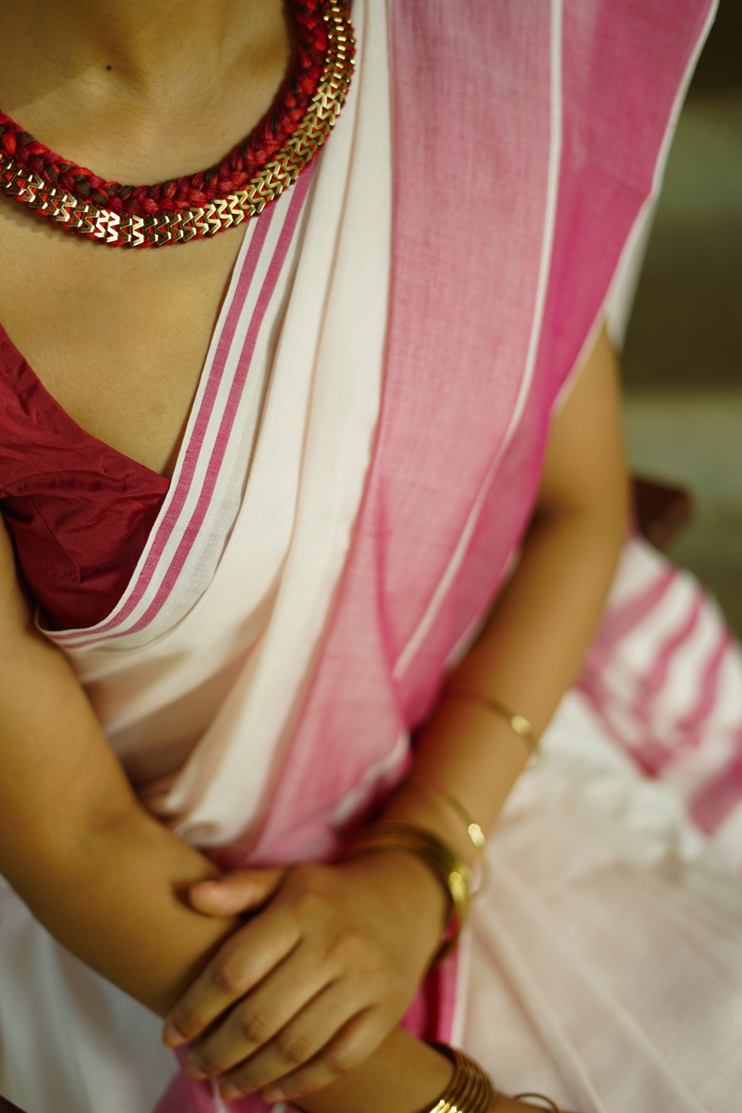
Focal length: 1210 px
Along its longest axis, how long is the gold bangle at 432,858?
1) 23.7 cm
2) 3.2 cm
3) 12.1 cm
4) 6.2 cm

4

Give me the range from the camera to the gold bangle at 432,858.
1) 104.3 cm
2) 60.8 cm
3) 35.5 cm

2

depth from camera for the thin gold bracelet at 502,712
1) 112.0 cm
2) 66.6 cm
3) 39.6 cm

2

